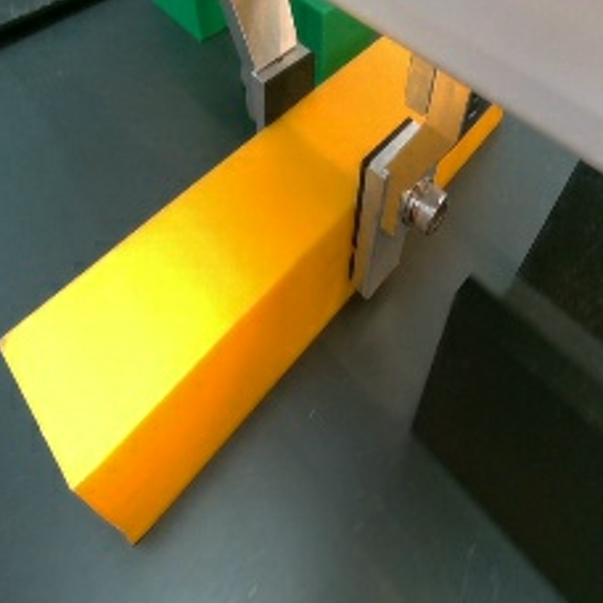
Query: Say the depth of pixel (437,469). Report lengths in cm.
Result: 11.9
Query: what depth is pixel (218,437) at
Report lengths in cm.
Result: 11.7
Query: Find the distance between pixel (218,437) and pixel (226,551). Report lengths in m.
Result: 0.023
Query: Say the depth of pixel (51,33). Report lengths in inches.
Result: 9.7
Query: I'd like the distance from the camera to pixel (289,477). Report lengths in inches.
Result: 4.7
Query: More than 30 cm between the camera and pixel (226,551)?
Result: No.
